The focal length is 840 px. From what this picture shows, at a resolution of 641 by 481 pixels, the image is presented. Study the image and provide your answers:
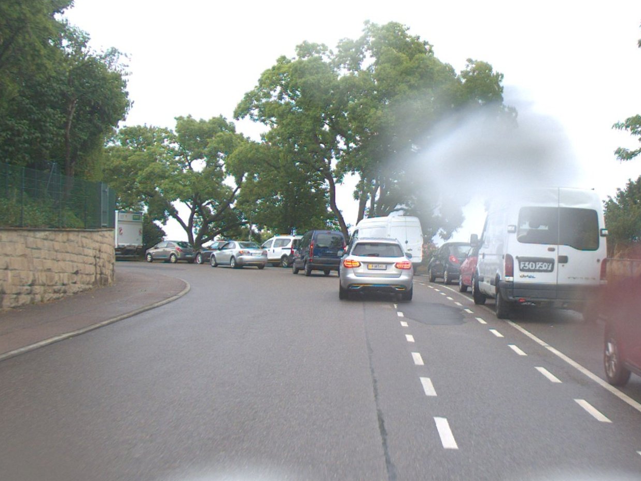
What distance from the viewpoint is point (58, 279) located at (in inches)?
813

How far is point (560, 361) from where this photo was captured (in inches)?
413

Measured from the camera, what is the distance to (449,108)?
44342 mm

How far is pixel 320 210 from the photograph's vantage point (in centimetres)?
5765

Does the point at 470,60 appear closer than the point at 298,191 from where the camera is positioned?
Yes

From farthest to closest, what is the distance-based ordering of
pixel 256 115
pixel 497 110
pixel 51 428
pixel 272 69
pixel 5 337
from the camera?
pixel 256 115
pixel 272 69
pixel 497 110
pixel 5 337
pixel 51 428

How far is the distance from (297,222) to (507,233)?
41.9m

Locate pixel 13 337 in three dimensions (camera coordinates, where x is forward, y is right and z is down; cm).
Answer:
(1342, -471, 141)

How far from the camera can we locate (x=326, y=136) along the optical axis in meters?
55.2

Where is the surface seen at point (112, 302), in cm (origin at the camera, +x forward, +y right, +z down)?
(1956, -470, 135)

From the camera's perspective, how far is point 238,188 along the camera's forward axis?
63.1m

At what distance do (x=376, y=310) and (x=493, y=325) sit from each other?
9.13ft

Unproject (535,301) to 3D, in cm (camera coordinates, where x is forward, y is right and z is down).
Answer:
(1535, 402, 110)

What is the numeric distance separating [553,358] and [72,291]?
47.0ft

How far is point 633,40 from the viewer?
2040 centimetres

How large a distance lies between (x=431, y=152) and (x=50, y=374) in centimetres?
4311

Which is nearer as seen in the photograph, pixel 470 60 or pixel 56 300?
pixel 56 300

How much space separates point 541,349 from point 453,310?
571cm

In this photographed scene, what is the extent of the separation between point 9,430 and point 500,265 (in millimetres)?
10797

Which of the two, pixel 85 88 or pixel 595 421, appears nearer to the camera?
pixel 595 421

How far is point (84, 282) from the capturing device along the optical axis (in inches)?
902

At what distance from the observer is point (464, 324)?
47.8 ft

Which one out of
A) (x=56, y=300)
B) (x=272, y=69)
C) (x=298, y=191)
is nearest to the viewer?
(x=56, y=300)
